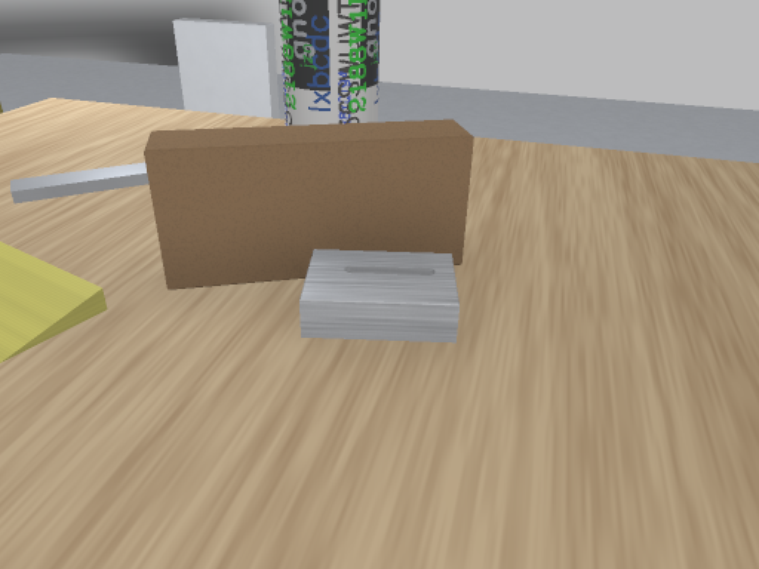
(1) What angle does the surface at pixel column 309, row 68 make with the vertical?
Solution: 0 degrees
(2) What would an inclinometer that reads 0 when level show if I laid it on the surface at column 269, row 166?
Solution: 90 degrees
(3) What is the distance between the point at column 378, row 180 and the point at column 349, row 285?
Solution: 5.6 cm
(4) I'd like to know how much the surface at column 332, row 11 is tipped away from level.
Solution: 90 degrees
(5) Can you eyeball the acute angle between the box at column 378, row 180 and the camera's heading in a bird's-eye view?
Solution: 77 degrees
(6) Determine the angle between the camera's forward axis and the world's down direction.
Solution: 60 degrees
